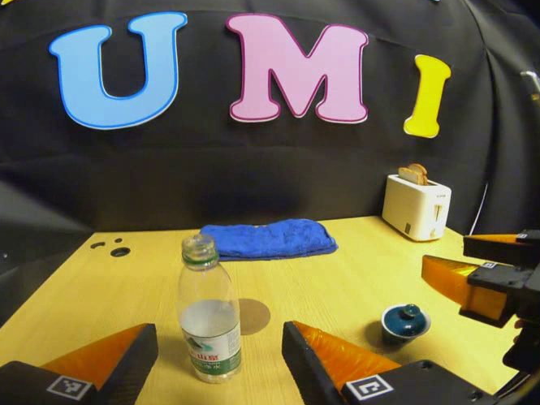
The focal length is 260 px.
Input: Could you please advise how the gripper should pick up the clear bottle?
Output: Please grip it gently around the middle of its body and keep it upright, so the thin plastic isn't crushed.
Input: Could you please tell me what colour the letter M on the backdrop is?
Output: The letter M is pink.
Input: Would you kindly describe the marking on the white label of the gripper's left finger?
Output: A black-and-white square marker
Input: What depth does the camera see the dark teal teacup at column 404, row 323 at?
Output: I'd say 28.9 centimetres.
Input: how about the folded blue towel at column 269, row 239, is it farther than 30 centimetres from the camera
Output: Yes.
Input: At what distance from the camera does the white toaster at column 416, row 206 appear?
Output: It's 62.4 centimetres away.
